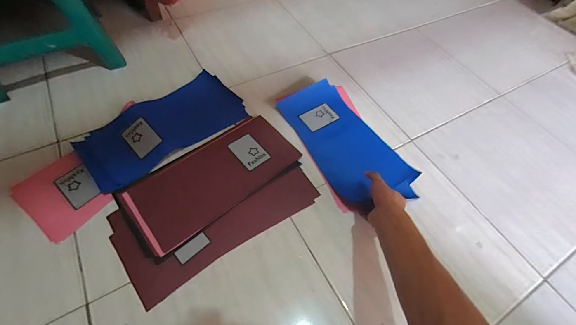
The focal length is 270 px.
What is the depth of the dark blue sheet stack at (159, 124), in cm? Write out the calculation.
Edge pixels: (89, 173), (232, 91)
Real size ≈ 41.4 cm
Size in pixels = √((232 − 89)² + (173 − 91)²) = 165 px
Depth = focal length × real size / size in pixels = 270 × 41.4 / 165 = 67.7 cm
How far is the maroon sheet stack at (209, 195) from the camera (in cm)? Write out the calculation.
Edge pixels: (135, 226), (283, 135)
Real size ≈ 39.7 cm
Size in pixels = √((283 − 135)² + (226 − 135)²) = 174 px
Depth = focal length × real size / size in pixels = 270 × 39.7 / 174 = 61.6 cm
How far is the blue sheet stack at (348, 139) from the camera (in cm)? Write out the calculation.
Edge pixels: (306, 86), (416, 198)
Real size ≈ 41.0 cm
Size in pixels = √((416 − 306)² + (198 − 86)²) = 157 px
Depth = focal length × real size / size in pixels = 270 × 41.0 / 157 = 70.5 cm
